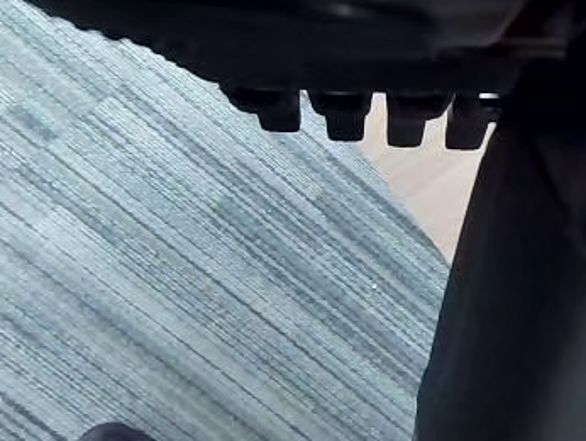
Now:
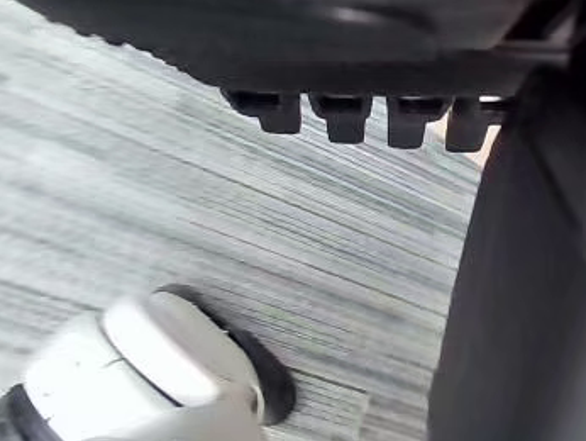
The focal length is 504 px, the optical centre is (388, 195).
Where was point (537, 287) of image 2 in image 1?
on the gripper
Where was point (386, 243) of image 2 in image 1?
[392, 427]
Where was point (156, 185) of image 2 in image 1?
[156, 287]
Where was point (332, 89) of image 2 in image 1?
on the gripper
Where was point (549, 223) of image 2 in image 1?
on the gripper
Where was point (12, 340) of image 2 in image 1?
out of view
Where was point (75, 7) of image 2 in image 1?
on the gripper
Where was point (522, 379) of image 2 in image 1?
on the gripper
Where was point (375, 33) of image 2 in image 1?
on the gripper
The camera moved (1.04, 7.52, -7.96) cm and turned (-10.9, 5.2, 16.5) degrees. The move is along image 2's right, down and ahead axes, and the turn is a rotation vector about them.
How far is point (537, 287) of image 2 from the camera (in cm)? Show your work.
Match in image 1: it moves with the camera, so can't triangulate
Depth by eye: about 5.4 cm
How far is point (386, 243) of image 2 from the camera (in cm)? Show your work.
Match in image 1: (392, 427)
Lens distortion: small
Without the rotation = (392, 427) rotated by (10.9, -5.2, -16.5) degrees = (396, 316)
Disparity in y = 316 - 243 = 73 px
Pixels from centre = 316 - 195 = 121 px
Depth = (focal length * move down - pixels from centre * move ahead) / disparity = (504 * 7.52 - 121 * (-7.96)) / 73 = (3790.08 - (-963.16)) / 73 = 4753.24 / 73 = 65.1 cm
